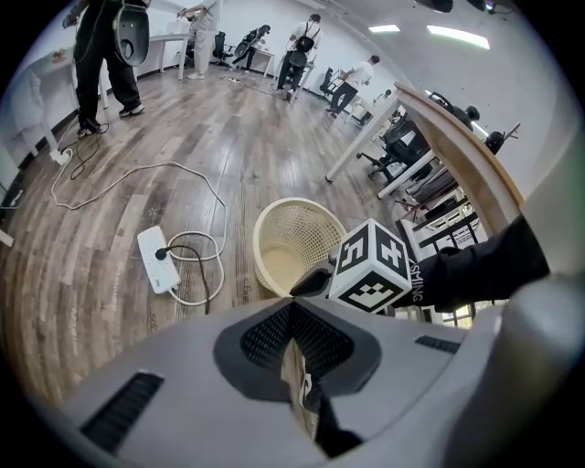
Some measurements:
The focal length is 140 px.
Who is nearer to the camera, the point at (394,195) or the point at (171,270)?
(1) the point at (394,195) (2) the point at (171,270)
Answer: (2) the point at (171,270)
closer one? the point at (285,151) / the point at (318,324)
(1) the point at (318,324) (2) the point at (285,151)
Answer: (1) the point at (318,324)
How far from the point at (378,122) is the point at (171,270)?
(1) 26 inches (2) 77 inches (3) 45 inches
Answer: (3) 45 inches
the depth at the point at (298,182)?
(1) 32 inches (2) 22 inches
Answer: (1) 32 inches
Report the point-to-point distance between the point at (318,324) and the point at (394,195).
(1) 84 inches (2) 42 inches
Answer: (1) 84 inches
